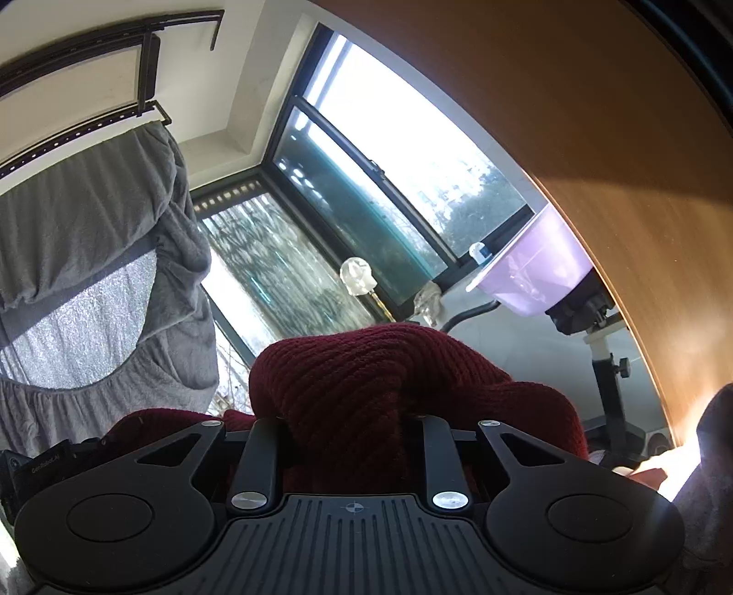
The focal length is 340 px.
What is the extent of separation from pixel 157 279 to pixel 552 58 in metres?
1.170

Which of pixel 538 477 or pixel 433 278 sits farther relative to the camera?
pixel 433 278

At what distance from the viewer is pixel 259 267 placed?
1.754 meters

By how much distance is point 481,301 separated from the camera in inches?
49.95

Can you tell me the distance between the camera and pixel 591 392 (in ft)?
3.459

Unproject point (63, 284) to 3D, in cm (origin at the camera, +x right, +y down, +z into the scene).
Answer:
(-90.3, -9.6, 79.6)

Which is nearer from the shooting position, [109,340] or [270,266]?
[109,340]

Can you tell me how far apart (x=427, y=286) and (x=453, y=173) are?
520 millimetres

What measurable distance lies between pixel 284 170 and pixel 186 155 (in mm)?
624

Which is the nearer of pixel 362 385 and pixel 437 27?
pixel 362 385

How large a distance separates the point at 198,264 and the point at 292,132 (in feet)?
3.968

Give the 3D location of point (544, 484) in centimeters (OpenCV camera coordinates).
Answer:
(3.9, 3.4, 5.6)

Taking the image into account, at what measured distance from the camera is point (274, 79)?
146.6 cm

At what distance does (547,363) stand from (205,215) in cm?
184.9

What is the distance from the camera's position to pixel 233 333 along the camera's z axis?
1537 mm

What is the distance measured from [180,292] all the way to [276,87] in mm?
1277

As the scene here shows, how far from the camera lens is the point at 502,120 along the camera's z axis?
1.286 feet

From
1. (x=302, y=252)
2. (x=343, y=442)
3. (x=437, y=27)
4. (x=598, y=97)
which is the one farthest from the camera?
(x=302, y=252)

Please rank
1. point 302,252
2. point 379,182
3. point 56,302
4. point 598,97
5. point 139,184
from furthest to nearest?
1. point 302,252
2. point 379,182
3. point 139,184
4. point 56,302
5. point 598,97

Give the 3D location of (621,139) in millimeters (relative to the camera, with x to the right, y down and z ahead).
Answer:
(344, -224, 290)

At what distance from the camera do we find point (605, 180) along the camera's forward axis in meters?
0.335

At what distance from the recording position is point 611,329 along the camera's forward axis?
2.127 feet

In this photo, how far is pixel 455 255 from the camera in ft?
4.703
